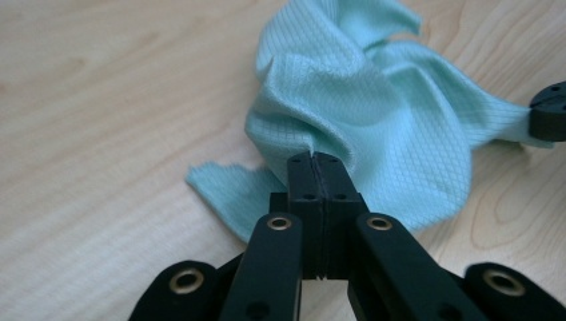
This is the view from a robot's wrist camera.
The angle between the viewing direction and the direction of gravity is 31 degrees.
